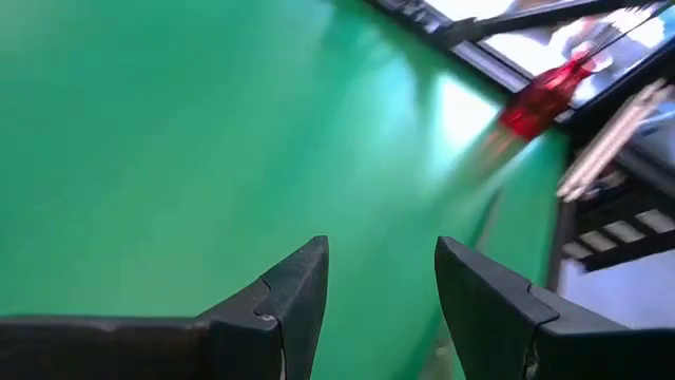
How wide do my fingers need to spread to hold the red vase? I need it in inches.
2.1

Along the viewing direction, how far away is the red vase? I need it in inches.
16.5

